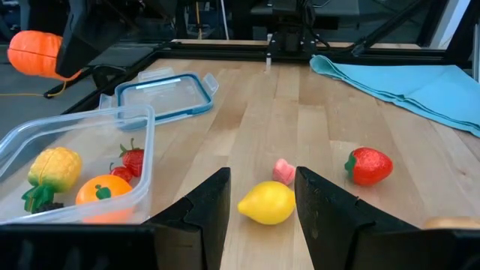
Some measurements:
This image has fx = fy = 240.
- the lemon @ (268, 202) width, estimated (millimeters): 47
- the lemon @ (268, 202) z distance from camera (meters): 0.236
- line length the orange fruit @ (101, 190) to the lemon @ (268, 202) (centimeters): 16.1
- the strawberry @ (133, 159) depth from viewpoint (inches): 12.0
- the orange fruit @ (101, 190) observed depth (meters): 0.233
